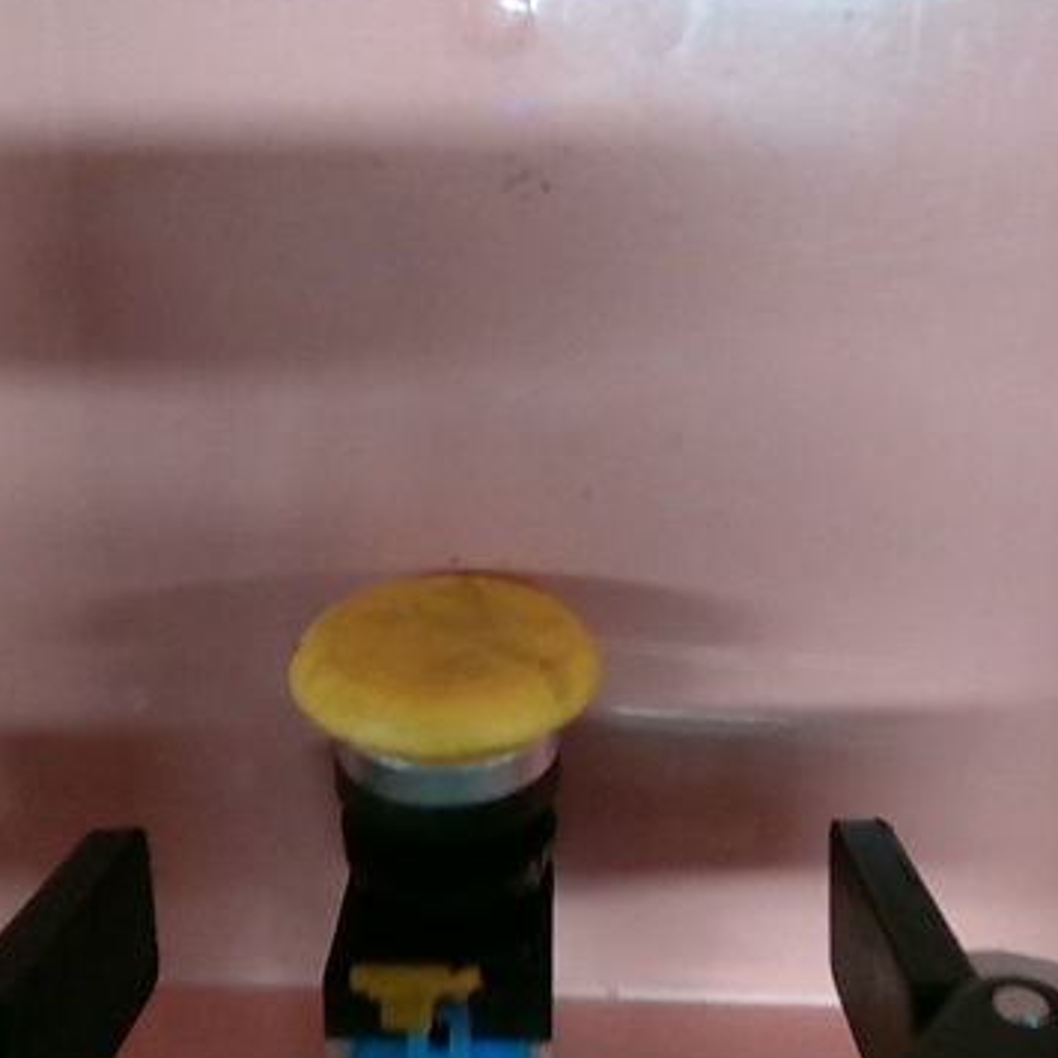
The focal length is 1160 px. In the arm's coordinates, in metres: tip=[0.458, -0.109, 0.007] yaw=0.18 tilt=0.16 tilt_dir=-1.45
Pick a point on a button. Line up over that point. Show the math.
Button: at (442, 865)
Where the gripper would land: (493, 856)
Error right in the picture ≈ -0.005 m
Error up in the picture ≈ 0.013 m
Picture right, in the arm's axes = (cos(yaw), sin(yaw)) = (cos(0.18), sin(0.18)) = (0.984, 0.179)
Picture up, in the arm's axes = (-sin(yaw), cos(yaw)) = (-0.179, 0.984)
Move = error right * picture right + error up * picture up = -0.005 * (0.984, 0.179) + 0.013 * (-0.179, 0.984) = (-0.007, 0.012) m
Target = tip + move = (0.458, -0.109) + (-0.007, 0.012) = (0.451, -0.097) m
Length of the move = sqrt((-0.007)^2 + 0.012^2) = 0.014 m
Lined up already (within 0.02 m)? 0.014 < 0.02, so yes
